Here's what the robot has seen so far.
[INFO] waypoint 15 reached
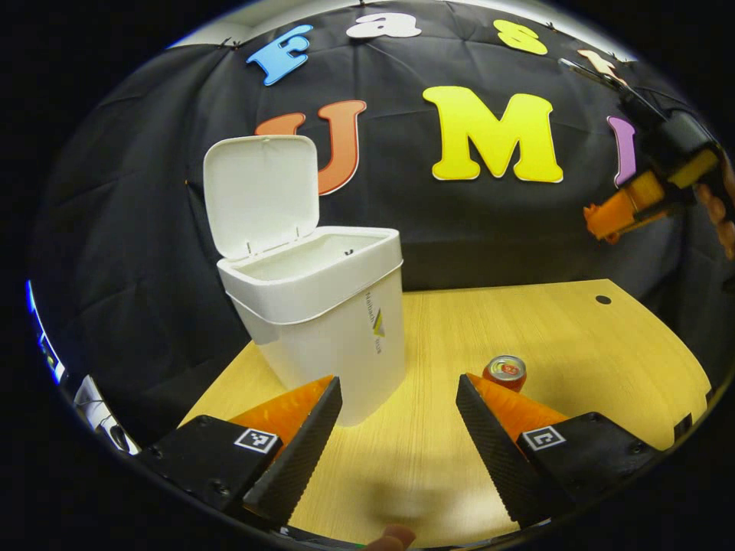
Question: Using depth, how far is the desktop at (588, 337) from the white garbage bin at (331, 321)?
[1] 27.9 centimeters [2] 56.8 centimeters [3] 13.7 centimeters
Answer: [2]

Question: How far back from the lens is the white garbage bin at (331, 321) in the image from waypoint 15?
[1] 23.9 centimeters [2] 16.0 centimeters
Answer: [1]

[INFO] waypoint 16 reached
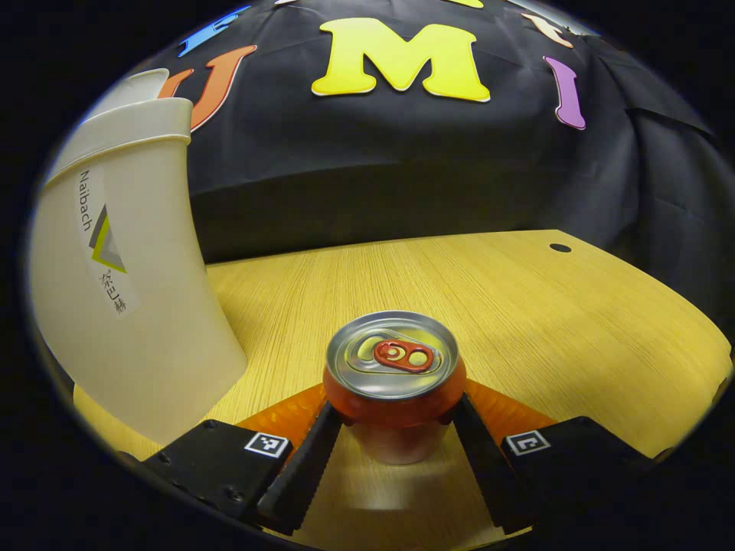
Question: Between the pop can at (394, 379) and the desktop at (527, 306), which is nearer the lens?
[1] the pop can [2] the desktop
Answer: [1]

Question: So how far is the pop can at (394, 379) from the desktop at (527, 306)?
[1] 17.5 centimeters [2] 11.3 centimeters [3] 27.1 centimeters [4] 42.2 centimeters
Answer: [3]

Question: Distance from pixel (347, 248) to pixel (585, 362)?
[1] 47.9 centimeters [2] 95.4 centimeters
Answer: [1]

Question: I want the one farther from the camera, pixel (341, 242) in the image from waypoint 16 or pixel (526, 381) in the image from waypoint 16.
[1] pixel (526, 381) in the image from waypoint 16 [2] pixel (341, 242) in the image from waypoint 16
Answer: [2]

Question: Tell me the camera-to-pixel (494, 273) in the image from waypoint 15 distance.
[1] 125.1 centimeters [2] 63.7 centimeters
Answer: [2]

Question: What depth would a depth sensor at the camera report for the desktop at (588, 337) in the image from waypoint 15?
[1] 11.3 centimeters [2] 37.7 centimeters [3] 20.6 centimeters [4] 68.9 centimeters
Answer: [2]

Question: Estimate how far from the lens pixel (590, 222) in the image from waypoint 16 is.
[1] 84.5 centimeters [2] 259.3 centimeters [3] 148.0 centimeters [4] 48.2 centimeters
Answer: [4]

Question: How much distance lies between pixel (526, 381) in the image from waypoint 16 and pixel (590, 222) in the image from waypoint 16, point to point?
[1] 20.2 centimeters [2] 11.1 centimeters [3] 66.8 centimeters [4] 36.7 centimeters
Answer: [3]

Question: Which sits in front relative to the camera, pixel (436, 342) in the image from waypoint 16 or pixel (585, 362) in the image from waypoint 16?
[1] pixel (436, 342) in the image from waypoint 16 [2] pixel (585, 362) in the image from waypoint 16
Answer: [1]

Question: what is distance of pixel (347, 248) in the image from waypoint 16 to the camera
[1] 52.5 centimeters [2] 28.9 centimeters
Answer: [1]

